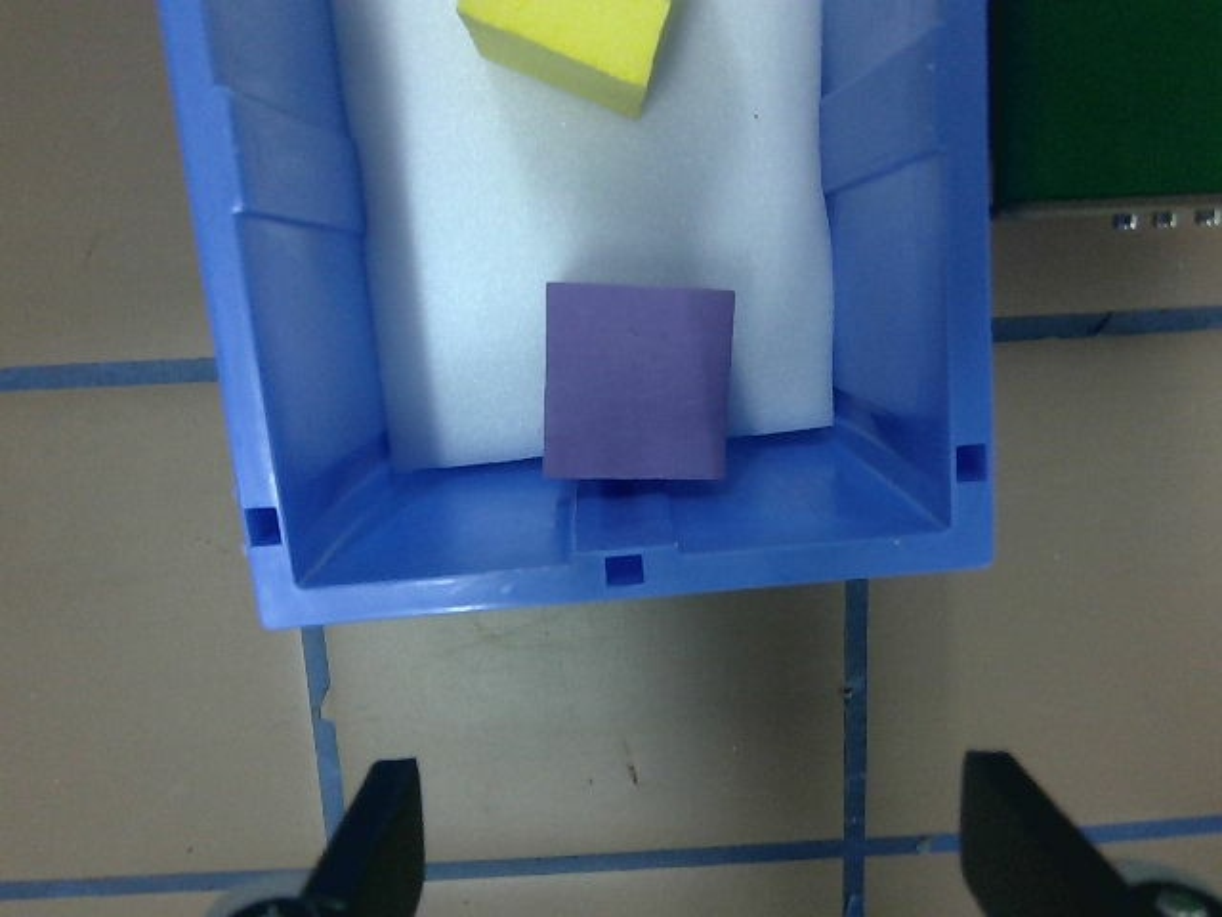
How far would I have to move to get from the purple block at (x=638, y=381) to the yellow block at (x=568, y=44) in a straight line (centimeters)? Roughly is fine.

10

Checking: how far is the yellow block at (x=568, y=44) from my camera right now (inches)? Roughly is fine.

10

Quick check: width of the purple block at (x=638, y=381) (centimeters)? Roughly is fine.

6

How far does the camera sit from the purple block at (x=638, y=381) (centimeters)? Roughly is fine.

28

